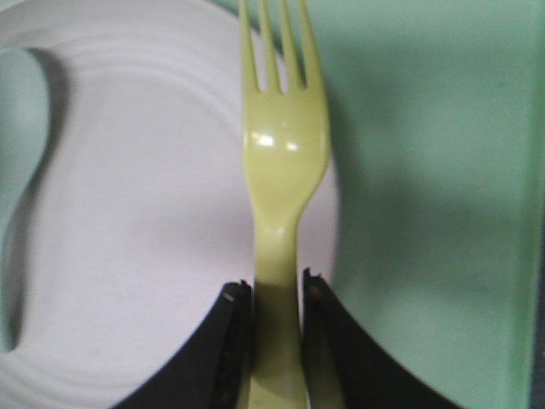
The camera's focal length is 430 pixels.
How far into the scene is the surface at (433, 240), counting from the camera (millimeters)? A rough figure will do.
Approx. 219 mm.
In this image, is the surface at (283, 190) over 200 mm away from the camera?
No.
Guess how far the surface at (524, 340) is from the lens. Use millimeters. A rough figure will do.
Approx. 217 mm.
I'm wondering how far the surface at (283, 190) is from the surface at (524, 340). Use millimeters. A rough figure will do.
Approx. 173 mm.
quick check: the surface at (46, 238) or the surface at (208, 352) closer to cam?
The surface at (208, 352).
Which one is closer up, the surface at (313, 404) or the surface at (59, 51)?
The surface at (313, 404).
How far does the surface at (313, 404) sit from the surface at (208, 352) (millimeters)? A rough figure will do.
Approx. 34 mm.
